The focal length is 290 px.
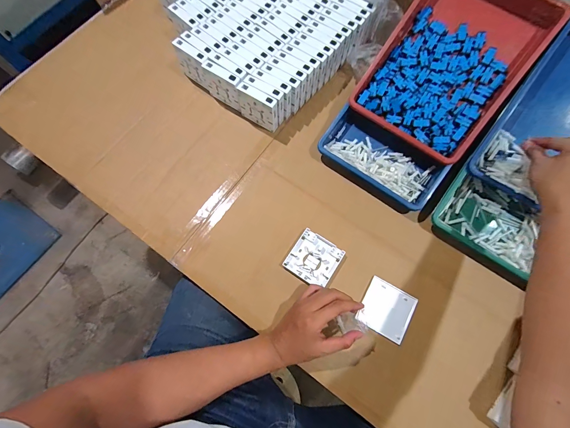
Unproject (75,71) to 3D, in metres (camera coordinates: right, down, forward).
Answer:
(-0.531, -0.361, 0.728)

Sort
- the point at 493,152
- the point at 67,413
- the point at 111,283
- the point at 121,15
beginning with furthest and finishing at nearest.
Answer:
the point at 111,283
the point at 121,15
the point at 493,152
the point at 67,413

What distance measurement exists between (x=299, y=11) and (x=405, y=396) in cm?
77.4

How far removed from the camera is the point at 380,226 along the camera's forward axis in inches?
23.15

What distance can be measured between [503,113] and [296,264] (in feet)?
1.524

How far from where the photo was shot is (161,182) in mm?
599

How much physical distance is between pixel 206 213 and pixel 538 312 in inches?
20.55

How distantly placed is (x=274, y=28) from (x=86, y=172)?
499 mm

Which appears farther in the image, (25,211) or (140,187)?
(25,211)

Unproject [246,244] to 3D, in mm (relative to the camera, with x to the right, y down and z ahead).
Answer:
(-78, 62, 583)

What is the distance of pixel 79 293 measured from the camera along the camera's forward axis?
1206 mm

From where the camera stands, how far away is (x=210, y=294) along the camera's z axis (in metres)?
0.544

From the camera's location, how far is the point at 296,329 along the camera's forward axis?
1.427ft

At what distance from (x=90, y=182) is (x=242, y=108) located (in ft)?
1.145

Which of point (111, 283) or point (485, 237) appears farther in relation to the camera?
point (111, 283)

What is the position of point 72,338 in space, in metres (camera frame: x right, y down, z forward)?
(-0.856, 0.502, 1.162)

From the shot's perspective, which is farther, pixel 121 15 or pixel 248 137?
pixel 121 15

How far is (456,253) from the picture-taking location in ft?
1.755

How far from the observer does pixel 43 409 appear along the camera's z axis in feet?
0.919

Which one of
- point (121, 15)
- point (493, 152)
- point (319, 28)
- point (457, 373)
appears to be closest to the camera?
point (457, 373)

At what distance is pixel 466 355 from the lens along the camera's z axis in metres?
0.491

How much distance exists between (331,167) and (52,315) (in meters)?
1.302

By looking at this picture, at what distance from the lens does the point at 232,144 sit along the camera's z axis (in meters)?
0.628
